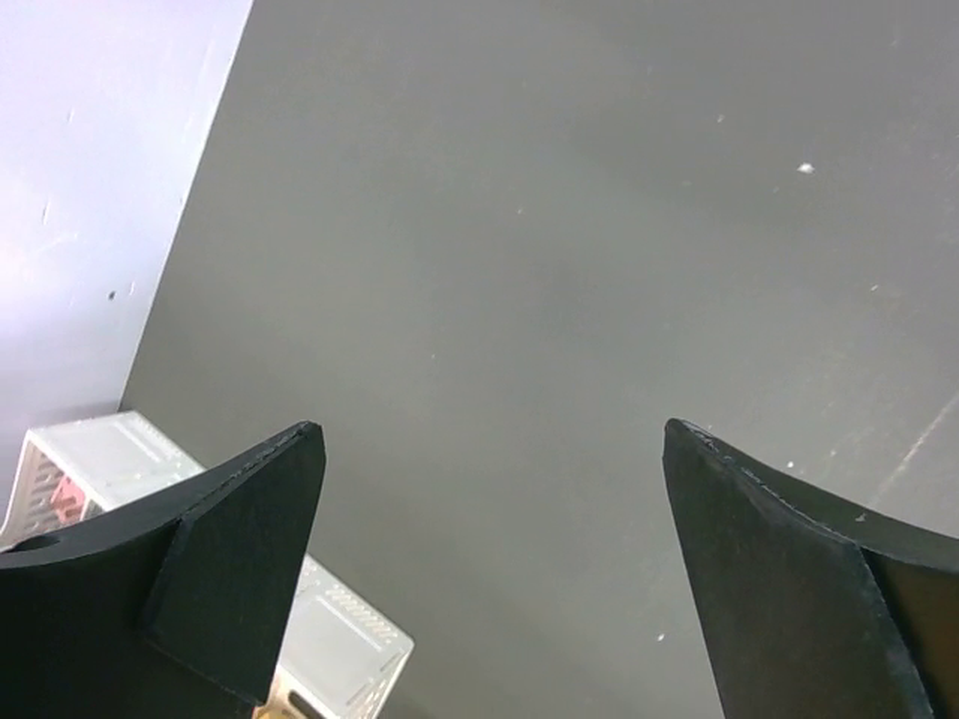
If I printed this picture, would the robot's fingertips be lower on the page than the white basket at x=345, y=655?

no

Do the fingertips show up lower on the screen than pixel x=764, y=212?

yes

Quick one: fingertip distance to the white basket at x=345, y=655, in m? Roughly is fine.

0.31 metres

